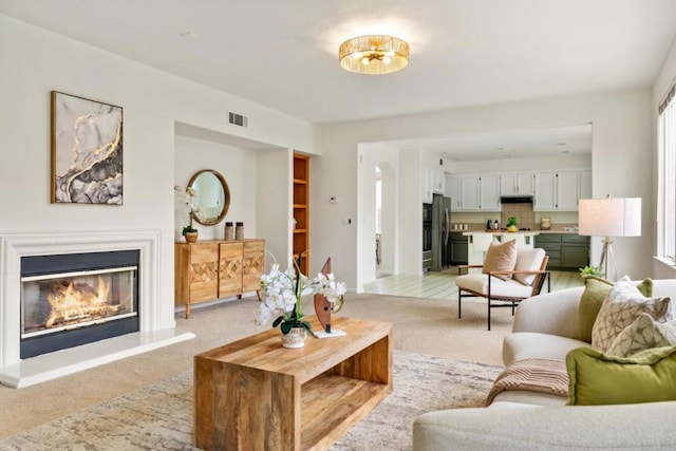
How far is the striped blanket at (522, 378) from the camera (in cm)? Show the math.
Edges: (488, 392), (568, 386)
True size ≈ 33.1 cm
Apparent size = √((568 − 488)² + (392 − 386)²) = 80 px
Focal length ≈ 470 px
Distance = focal length × true size ÷ apparent size = 470 × 33.1 ÷ 80 = 194.5 cm
